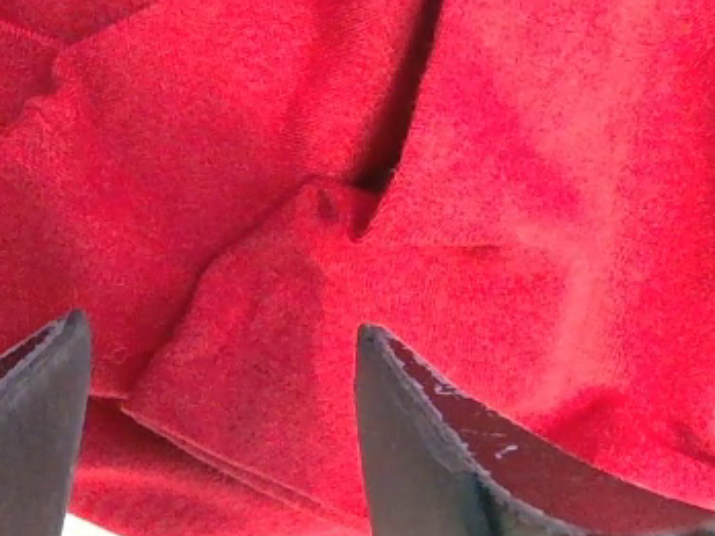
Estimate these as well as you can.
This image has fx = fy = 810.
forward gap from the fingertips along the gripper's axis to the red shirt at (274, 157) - 33 mm
